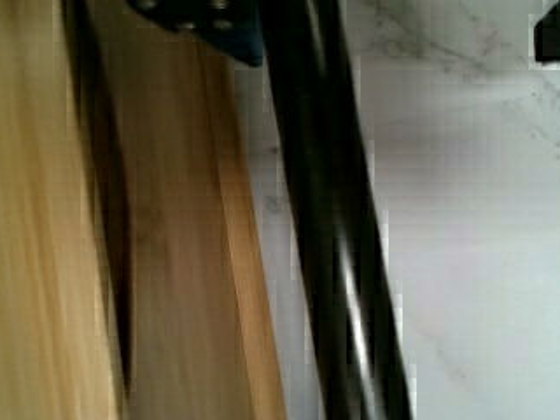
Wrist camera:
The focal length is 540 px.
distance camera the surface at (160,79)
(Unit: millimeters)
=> 158
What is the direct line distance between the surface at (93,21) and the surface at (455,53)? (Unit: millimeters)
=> 144
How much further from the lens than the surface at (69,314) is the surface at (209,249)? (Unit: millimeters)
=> 77
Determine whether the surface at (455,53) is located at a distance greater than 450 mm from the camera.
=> Nope.
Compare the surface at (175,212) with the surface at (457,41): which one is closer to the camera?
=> surface at (175,212)
